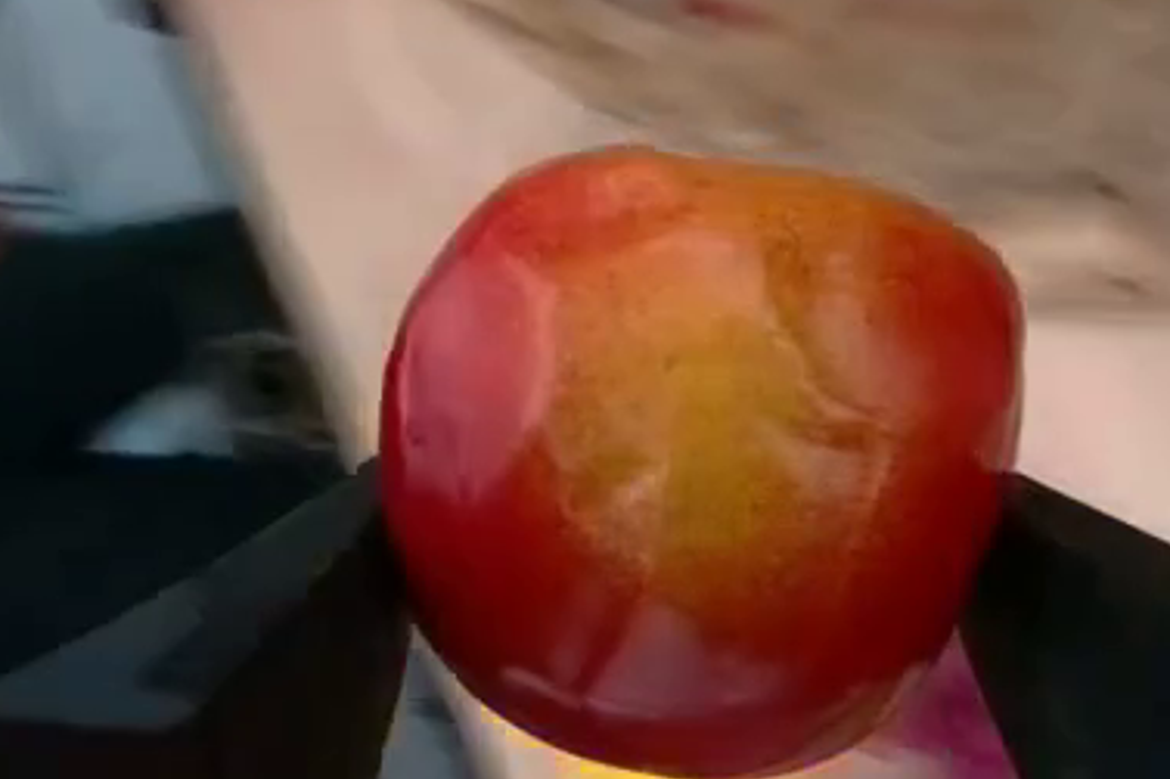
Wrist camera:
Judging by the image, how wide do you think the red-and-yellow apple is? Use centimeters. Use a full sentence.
The span of the red-and-yellow apple from edge to edge is 5.4 cm.
